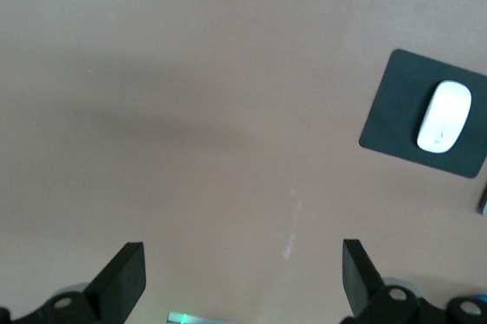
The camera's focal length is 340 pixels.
The maximum extent of the mouse is roughly 11 centimetres.
A grasp on the mouse requires a jaw opening of about 6 centimetres.
